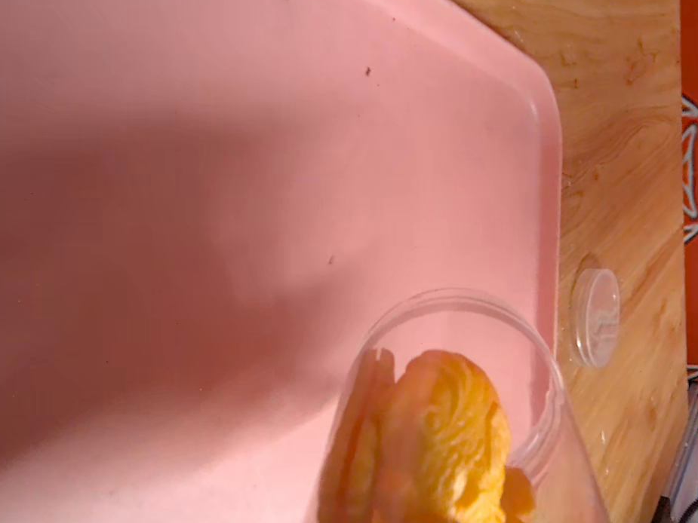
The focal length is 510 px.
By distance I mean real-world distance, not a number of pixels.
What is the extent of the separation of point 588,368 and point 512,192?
162mm

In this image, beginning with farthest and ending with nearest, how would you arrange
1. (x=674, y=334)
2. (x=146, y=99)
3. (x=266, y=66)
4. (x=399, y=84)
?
(x=674, y=334) > (x=399, y=84) > (x=266, y=66) > (x=146, y=99)

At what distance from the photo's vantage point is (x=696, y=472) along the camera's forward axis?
62.0cm

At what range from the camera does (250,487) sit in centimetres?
14.7

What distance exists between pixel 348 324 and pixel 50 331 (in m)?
0.082

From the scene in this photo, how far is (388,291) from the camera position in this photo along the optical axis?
0.186 metres

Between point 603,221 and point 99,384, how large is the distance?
33.6 centimetres

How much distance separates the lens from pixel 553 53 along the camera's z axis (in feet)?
0.943

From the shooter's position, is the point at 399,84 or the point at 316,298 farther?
the point at 399,84

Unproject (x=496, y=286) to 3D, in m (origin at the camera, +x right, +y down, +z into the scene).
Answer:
(0.074, 0.012, 0.241)

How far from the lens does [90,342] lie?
0.404 feet

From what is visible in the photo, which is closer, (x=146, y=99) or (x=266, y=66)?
(x=146, y=99)

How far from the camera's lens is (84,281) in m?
0.123

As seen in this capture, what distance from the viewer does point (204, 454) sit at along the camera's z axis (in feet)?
0.455

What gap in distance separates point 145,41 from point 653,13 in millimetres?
448

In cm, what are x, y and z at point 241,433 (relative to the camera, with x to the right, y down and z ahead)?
(-2.9, 4.6, 14.5)

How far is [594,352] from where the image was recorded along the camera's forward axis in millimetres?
335
